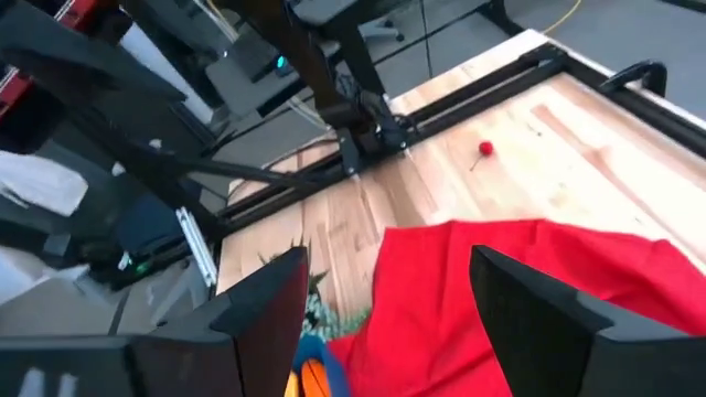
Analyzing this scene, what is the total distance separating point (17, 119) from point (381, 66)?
2910 millimetres

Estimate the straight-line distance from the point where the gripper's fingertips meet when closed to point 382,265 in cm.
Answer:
42.1

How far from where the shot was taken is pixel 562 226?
437 millimetres

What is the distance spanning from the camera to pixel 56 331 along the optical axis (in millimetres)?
2289

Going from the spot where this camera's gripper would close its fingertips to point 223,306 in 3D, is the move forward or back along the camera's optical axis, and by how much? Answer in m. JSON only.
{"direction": "back", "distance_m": 0.041}

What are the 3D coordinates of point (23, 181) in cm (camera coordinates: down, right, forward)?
(-6.6, -127.6, 134.6)

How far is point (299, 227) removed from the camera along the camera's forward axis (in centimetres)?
66.3

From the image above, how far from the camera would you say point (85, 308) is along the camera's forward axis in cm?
231.6

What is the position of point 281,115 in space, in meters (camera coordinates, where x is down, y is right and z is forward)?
(-0.686, -0.641, 2.934)

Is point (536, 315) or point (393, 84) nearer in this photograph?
point (536, 315)

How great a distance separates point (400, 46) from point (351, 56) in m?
2.159

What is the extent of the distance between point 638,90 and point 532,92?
0.156 metres

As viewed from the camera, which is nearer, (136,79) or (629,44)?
(136,79)

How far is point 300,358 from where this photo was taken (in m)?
0.437

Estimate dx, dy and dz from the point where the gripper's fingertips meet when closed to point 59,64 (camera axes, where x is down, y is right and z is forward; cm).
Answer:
(-8.3, -15.6, 6.2)

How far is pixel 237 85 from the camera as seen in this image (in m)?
1.133

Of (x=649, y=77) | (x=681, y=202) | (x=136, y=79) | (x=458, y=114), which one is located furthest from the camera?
(x=458, y=114)

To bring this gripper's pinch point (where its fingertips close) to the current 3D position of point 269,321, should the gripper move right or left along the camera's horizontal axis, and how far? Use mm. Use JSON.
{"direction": "left", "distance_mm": 29}

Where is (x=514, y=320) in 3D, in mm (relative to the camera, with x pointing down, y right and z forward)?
(27, 35, 81)

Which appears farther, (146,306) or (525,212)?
(146,306)

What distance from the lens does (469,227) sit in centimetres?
50.0

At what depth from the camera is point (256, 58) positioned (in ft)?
3.790

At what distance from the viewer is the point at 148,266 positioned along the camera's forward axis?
765mm

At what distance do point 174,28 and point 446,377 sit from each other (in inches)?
15.45

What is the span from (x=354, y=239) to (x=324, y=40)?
644mm

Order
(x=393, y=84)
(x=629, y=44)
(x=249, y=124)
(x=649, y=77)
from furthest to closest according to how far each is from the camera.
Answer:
1. (x=249, y=124)
2. (x=393, y=84)
3. (x=629, y=44)
4. (x=649, y=77)
